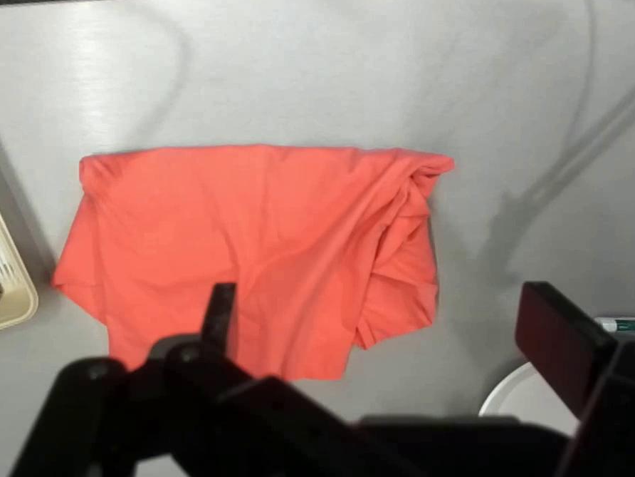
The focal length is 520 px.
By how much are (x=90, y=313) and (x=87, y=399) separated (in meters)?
0.530

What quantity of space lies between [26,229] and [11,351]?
0.153 metres

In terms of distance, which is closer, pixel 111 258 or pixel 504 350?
pixel 111 258

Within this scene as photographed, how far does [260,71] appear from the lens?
0.534 meters

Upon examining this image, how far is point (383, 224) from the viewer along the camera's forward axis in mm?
540

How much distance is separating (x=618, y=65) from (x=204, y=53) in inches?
16.87

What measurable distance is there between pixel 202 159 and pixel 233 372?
1.506ft

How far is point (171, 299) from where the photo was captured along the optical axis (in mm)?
580

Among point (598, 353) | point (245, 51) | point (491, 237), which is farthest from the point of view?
point (491, 237)

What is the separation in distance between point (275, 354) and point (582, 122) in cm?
41.4

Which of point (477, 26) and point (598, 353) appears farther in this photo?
point (477, 26)

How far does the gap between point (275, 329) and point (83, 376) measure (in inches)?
18.76

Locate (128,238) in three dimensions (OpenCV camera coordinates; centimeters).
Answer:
(-20.4, 0.0, 54.8)

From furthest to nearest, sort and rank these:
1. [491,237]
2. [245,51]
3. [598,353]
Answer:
[491,237], [245,51], [598,353]

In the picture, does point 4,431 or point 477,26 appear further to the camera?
point 4,431

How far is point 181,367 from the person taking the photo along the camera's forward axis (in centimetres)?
10.9

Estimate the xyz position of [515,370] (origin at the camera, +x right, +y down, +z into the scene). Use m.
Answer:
(0.237, 0.159, 0.655)

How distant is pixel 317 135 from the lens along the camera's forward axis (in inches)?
21.88

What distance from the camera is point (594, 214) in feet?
2.006

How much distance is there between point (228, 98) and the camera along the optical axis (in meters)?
0.538

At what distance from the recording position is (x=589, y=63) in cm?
56.4

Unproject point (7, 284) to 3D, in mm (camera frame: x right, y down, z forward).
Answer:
(-337, 51, 543)

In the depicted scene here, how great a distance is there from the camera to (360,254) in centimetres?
56.4
